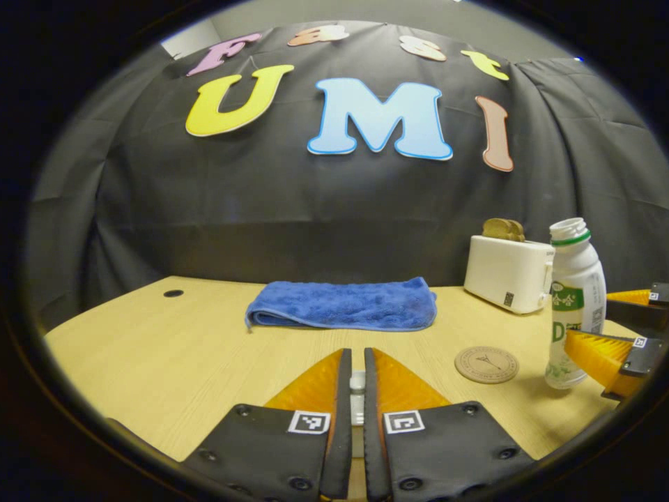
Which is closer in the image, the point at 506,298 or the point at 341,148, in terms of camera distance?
the point at 506,298

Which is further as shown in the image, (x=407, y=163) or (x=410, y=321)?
(x=407, y=163)

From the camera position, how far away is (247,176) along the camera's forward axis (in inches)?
21.73

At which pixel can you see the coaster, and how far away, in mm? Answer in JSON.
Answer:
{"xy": [486, 364], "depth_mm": 208}

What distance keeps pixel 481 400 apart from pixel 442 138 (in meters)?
0.682

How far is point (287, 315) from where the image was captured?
365 millimetres

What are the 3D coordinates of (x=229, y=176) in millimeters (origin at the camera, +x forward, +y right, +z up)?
(550, -304, 239)

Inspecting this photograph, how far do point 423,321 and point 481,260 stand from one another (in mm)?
272

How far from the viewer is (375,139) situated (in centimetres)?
52.6

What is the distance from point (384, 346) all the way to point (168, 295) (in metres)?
0.536

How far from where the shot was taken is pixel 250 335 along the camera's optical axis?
0.327 meters

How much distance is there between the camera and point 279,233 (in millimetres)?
572

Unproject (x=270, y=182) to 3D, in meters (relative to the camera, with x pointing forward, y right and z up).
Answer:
(0.554, -0.177, 0.209)

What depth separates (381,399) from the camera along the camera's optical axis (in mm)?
77

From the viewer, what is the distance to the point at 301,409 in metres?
0.069

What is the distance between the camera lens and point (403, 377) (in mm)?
97

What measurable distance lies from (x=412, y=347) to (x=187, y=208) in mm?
699

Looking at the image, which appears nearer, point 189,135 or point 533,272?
point 533,272
